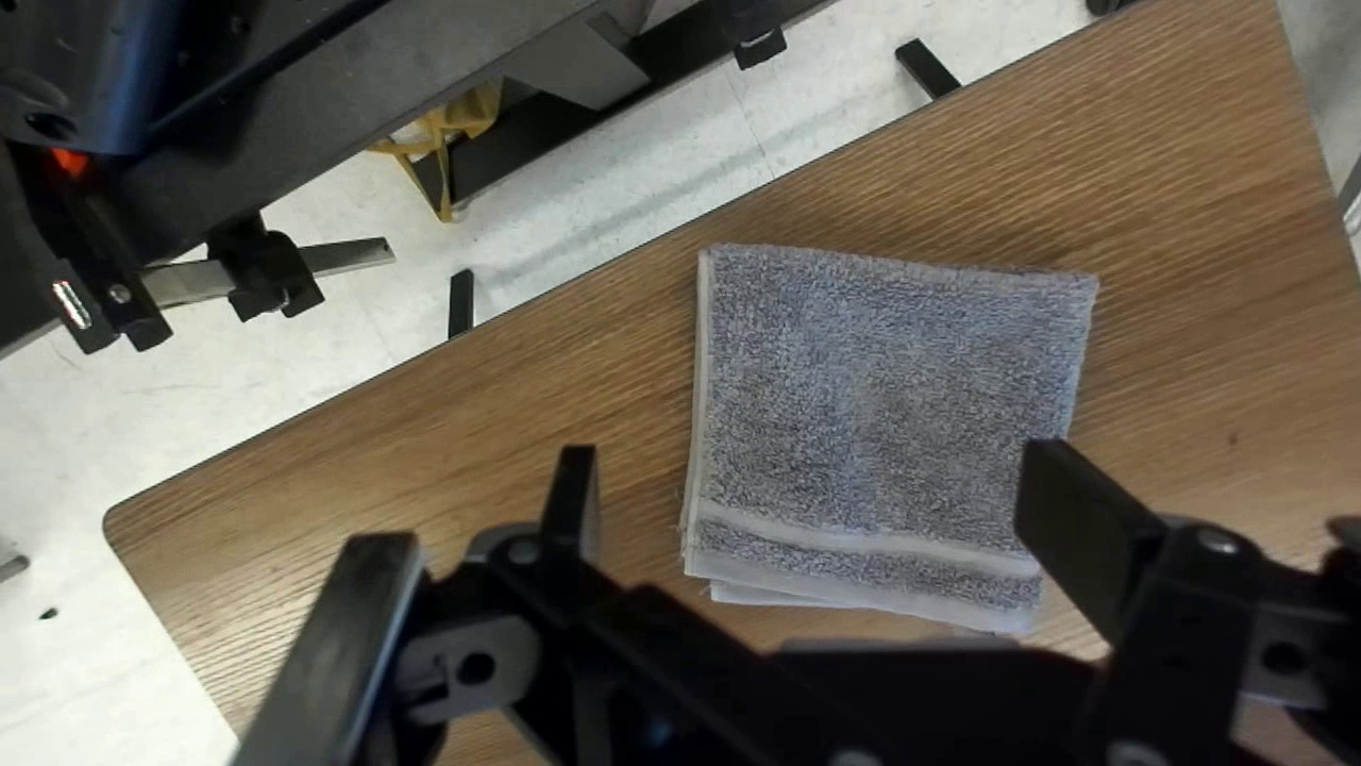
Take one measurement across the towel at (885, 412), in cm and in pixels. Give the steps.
Actual size ~ 17.2 cm
Edges: (868, 606), (899, 261)
Size in the image = sqrt((899 - 868)**2 + (606 - 261)**2) = 346 px
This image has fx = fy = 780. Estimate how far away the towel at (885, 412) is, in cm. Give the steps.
Depth = focal length * actual size / size in the image = 780 * 17.2 / 346 = 38.8 cm
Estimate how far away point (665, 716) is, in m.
0.084
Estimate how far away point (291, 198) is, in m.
1.162
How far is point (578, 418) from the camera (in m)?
0.412
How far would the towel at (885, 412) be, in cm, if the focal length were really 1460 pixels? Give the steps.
Depth = focal length * actual size / size in the image = 1460 * 17.2 / 346 = 72.6 cm
